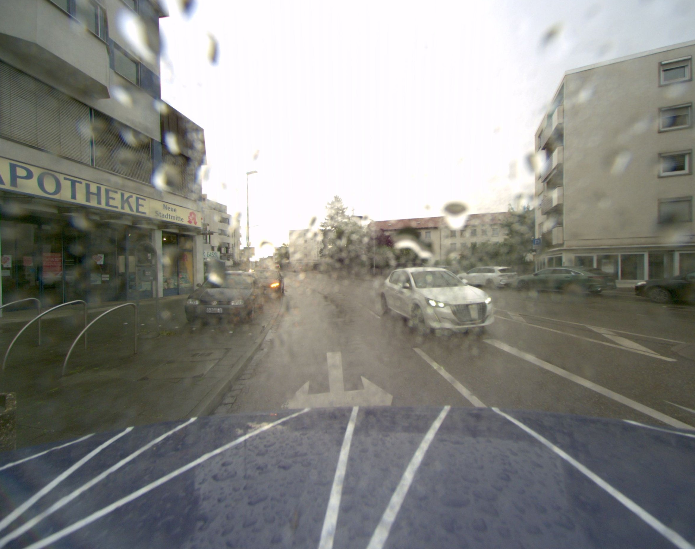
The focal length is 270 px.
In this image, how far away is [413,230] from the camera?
56.1 metres

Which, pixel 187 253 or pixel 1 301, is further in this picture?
pixel 187 253

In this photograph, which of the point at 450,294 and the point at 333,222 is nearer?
the point at 450,294

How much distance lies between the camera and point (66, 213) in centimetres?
897

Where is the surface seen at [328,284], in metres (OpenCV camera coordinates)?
(-1.59, 0.83, 24.02)

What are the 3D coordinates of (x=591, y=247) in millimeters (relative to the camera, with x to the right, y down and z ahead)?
(16091, -1793, 17164)

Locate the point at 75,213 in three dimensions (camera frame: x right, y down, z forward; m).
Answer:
(-8.42, -1.88, 8.70)

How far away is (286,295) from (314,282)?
9777 millimetres

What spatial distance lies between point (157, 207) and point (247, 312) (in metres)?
8.13

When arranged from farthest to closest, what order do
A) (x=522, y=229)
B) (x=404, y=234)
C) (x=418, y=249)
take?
(x=404, y=234) > (x=418, y=249) > (x=522, y=229)

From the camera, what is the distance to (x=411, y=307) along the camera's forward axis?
6424 mm

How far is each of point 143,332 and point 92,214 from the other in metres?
5.80

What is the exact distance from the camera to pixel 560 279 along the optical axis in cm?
1342

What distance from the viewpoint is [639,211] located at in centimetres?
1608

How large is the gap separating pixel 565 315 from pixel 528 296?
20.8 ft

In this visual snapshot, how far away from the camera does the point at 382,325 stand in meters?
7.55

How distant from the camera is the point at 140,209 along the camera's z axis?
1128 centimetres

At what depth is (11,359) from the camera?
192 inches

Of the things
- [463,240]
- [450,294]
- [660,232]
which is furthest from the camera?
[463,240]

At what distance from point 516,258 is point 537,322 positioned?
2920cm

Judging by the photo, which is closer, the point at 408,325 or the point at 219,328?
the point at 408,325

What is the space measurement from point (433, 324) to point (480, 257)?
3254cm

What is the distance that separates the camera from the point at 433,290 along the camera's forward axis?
6.71 metres
